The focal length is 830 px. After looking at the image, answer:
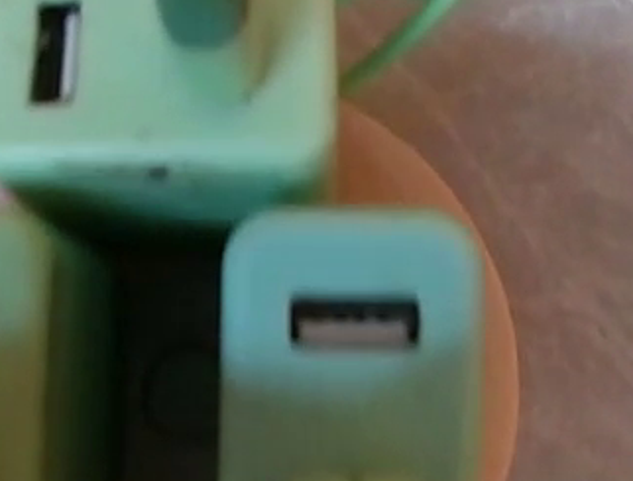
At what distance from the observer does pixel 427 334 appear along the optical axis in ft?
0.253

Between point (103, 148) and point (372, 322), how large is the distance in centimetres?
3.1

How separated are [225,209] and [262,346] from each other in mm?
22

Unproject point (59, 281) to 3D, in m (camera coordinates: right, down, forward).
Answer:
(-0.026, 0.004, 0.083)

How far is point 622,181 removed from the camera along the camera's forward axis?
0.156 metres

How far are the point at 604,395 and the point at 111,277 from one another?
0.097m

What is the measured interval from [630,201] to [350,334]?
0.100 metres

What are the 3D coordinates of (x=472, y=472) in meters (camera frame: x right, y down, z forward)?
(0.016, 0.022, 0.077)

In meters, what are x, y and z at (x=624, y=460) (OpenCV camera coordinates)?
(0.062, 0.041, 0.149)

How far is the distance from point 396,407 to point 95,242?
0.051m

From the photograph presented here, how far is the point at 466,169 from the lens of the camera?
156 millimetres

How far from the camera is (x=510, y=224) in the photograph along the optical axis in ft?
0.508

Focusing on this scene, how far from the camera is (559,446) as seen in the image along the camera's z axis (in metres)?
0.149

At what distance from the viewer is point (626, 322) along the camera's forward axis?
0.153 m

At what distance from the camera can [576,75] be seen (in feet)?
0.523

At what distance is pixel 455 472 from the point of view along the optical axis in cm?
7.5

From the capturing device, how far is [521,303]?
153 millimetres
